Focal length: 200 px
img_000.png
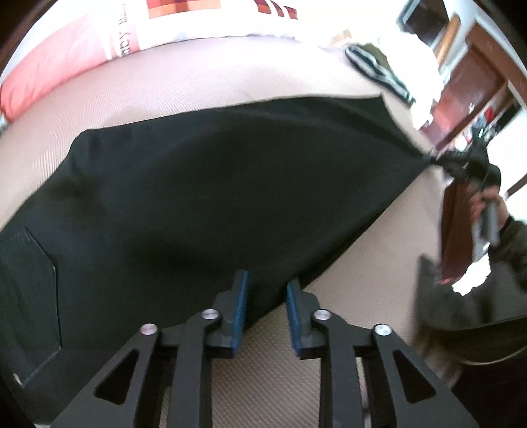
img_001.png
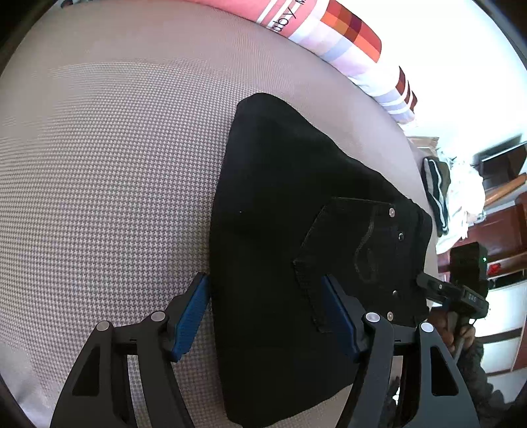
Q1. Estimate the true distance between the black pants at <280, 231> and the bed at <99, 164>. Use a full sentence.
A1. A string stretched from the black pants at <280, 231> to the bed at <99, 164> would measure 133 millimetres.

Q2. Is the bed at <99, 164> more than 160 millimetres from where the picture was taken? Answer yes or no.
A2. no

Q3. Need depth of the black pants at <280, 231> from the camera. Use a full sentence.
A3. Looking through the camera, the black pants at <280, 231> are about 130 millimetres away.

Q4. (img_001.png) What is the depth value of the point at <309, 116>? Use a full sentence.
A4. The distance from the camera to the point at <309, 116> is 228 millimetres.

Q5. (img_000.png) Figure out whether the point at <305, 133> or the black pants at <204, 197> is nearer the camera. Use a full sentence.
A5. Of the black pants at <204, 197> and the point at <305, 133>, nearest the camera position is the black pants at <204, 197>.

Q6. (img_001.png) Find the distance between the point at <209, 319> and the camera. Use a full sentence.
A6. The image puts the point at <209, 319> at a depth of 116 millimetres.

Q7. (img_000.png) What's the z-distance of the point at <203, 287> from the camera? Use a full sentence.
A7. From where the picture was taken, the point at <203, 287> is about 120 millimetres away.

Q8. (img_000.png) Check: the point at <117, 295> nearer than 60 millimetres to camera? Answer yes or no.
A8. no

